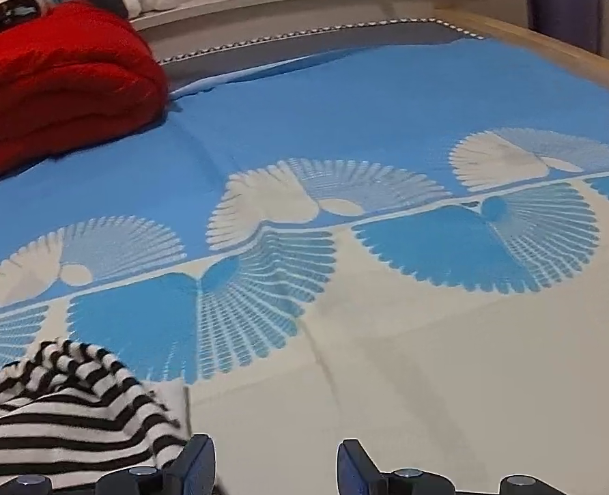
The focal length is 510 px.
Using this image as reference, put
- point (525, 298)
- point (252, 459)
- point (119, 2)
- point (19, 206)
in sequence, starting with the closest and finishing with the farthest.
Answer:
point (252, 459), point (525, 298), point (19, 206), point (119, 2)

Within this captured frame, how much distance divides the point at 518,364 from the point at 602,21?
1.306m

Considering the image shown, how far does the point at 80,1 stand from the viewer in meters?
0.895

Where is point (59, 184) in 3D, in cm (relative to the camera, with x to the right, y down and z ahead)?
(-37.3, -10.8, 72.4)

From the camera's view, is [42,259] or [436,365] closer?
[436,365]

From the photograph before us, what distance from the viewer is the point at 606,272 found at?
414 millimetres

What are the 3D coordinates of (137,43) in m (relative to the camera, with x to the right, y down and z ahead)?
(-0.297, -0.385, 0.856)

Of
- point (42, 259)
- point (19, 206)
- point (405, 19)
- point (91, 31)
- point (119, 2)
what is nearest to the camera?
point (42, 259)

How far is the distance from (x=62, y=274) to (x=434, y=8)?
132.8 centimetres

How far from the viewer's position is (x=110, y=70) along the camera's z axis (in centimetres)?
77.3

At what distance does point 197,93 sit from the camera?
992 mm

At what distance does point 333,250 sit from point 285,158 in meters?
0.227

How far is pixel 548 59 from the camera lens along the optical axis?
979mm

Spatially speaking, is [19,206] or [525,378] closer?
[525,378]

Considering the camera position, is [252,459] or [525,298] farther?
[525,298]

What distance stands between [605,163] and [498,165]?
0.161m

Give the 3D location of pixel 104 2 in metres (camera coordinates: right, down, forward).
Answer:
(-0.389, -0.513, 0.899)

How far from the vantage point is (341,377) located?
34.9 cm

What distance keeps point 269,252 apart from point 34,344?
0.791 ft

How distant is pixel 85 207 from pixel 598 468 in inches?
25.16

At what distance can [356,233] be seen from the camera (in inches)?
19.72

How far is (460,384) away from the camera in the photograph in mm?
333

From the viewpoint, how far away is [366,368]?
1.160 feet
